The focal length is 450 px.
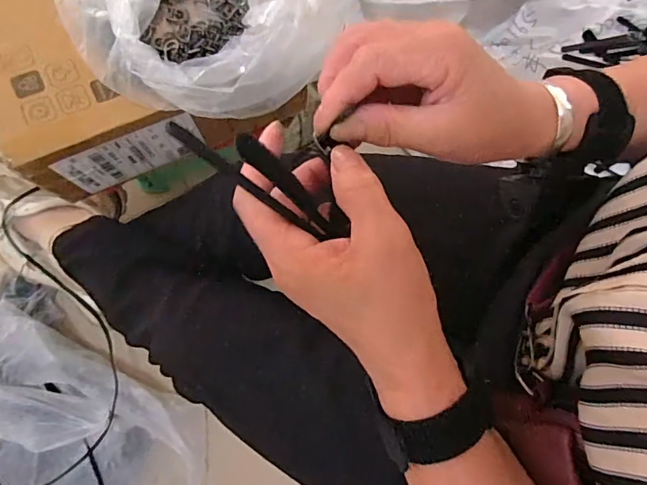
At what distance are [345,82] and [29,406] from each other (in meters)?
0.599

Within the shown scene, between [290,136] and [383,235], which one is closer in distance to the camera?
[383,235]

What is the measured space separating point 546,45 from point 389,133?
28.44 inches

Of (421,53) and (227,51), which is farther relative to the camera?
(227,51)

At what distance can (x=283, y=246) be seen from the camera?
216mm

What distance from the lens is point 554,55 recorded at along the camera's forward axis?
71.6cm

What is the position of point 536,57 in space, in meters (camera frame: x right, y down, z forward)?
(0.380, -0.330, 0.738)

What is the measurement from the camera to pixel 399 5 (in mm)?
734

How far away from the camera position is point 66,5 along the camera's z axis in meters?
0.465

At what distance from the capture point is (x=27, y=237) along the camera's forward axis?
62.6 cm

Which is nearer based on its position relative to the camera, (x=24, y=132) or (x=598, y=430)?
(x=598, y=430)

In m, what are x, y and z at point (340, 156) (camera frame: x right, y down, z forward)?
(0.010, -0.045, 0.226)

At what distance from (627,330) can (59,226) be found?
0.657 meters

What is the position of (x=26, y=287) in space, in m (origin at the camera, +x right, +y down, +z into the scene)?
(-0.454, 0.064, 0.738)

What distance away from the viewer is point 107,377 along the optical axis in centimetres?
66.1

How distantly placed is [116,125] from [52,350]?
354 millimetres

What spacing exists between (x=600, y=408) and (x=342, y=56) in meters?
0.202

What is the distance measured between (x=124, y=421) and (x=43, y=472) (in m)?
0.109

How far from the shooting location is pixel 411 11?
0.742 m

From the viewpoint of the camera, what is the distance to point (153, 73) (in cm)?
39.9

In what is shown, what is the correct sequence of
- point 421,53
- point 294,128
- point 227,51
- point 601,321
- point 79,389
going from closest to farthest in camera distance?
point 601,321
point 421,53
point 227,51
point 79,389
point 294,128

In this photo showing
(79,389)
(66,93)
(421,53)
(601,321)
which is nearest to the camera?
(601,321)

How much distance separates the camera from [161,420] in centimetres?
66.9
